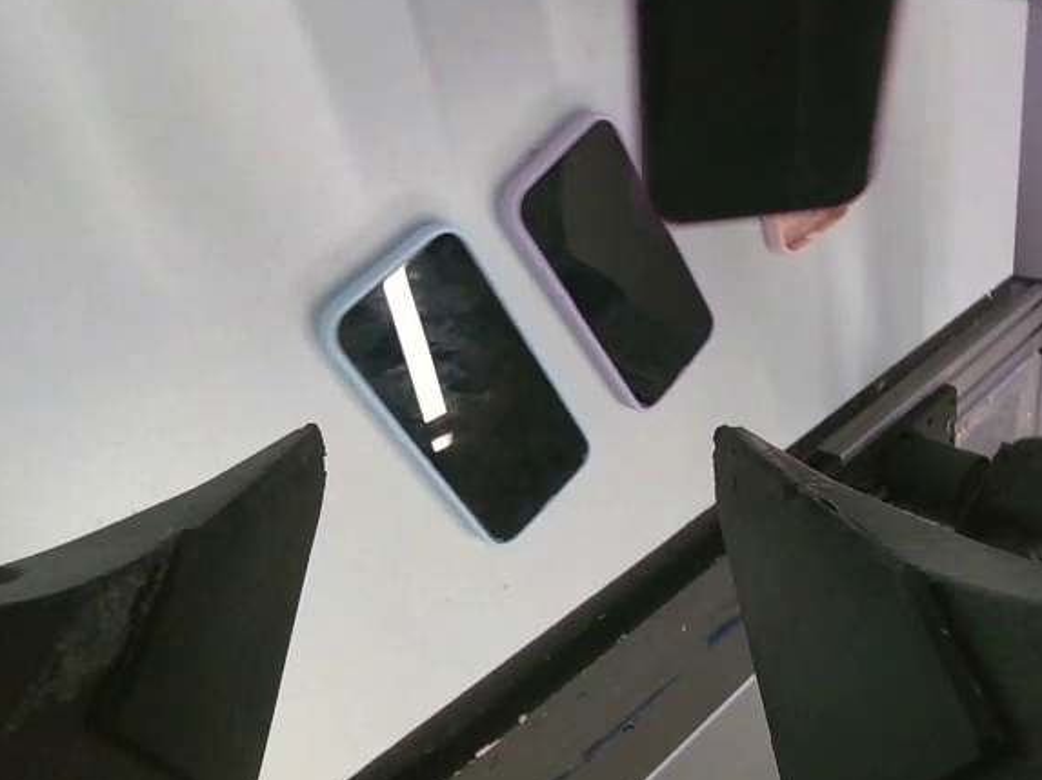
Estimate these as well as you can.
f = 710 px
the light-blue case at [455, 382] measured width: 3 inches
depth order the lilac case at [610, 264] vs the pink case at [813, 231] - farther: The pink case
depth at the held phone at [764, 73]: 8 inches
